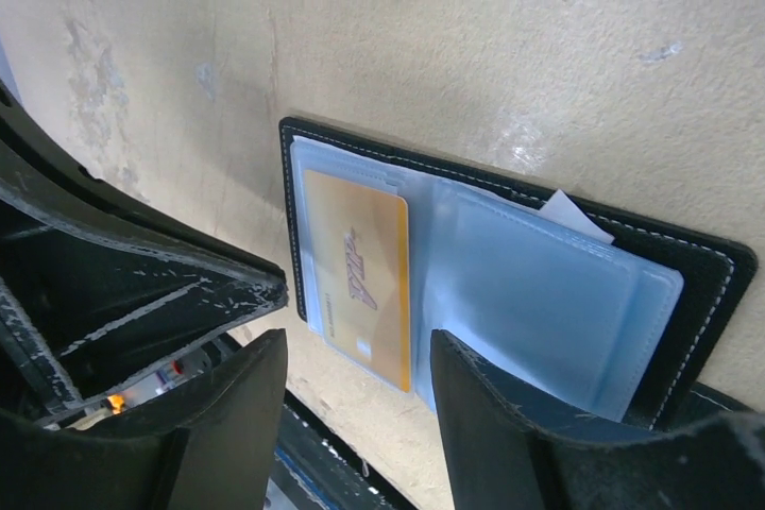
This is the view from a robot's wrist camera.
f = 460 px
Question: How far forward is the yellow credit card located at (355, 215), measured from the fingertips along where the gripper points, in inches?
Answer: 1.8

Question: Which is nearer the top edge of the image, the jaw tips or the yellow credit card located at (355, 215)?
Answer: the yellow credit card located at (355, 215)

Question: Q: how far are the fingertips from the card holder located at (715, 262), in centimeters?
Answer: 9.7

